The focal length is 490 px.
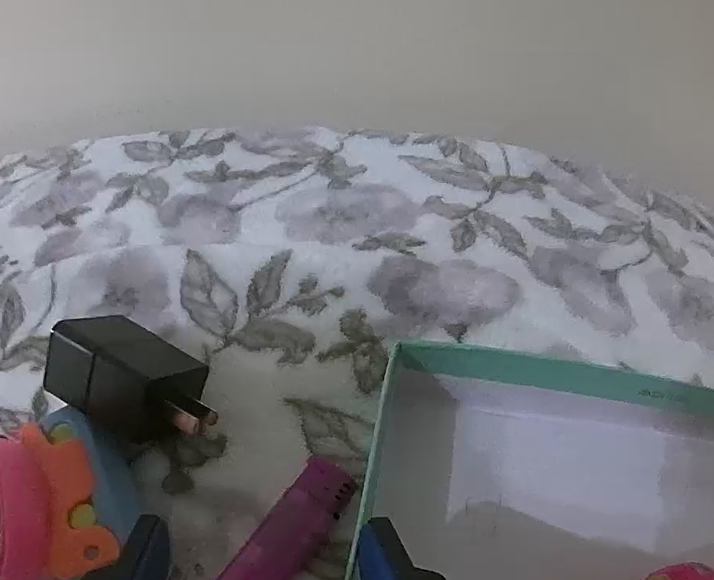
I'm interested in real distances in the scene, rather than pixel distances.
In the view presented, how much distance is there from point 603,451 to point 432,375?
7.8cm

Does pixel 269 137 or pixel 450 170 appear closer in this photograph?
pixel 450 170

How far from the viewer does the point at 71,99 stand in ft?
1.202

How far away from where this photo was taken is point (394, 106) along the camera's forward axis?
1.144 feet

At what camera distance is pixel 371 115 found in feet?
1.164

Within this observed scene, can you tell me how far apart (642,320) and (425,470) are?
14.8cm

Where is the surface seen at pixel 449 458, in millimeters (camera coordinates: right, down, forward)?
(35, 59, 166)

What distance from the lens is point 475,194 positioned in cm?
28.9

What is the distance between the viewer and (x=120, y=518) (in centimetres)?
13.0

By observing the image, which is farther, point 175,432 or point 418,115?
point 418,115

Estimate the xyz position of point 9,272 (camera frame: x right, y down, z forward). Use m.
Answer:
(-0.215, -0.022, 0.251)

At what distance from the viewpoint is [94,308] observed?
0.223 m

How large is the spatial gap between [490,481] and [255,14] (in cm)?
33.5

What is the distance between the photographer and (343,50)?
32.8 cm

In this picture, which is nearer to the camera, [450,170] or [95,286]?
[95,286]

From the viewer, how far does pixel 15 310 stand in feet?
0.730

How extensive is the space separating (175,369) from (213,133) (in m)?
0.243

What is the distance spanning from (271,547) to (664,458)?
0.534 feet

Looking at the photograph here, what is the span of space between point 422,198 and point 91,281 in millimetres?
190

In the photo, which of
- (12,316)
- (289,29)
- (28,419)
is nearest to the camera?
(28,419)

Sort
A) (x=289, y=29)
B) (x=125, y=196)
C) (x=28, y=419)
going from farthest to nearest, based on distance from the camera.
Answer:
(x=289, y=29), (x=125, y=196), (x=28, y=419)

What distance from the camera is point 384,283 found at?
22.8cm

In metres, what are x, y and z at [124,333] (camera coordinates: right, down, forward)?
(-0.090, 0.015, 0.173)
